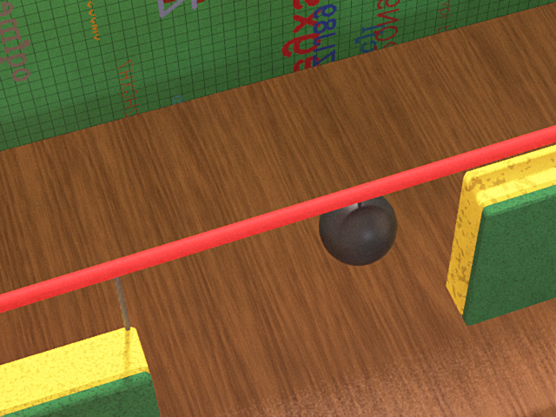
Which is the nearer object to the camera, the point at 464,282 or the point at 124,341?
the point at 124,341

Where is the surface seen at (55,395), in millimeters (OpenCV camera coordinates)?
(-96, 81, 539)

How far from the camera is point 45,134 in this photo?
34.37 inches

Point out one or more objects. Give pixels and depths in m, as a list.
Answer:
- ball [360,231]: 0.542 m

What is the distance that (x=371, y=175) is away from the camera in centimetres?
78.0

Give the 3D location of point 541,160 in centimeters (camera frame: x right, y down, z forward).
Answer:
(11.9, -2.2, 56.0)

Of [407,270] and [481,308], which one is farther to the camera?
[407,270]

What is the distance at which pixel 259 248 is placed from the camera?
2.456ft

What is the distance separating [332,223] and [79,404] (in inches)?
5.30

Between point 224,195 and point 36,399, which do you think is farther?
point 224,195

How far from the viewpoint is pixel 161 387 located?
2.281 feet

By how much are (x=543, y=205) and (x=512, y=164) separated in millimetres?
23

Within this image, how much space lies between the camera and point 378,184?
0.537 m

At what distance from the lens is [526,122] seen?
803 mm

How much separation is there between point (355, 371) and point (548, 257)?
15.3 centimetres

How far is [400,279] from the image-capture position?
2.409 feet

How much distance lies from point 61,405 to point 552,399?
288 mm

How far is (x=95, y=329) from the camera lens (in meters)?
0.718
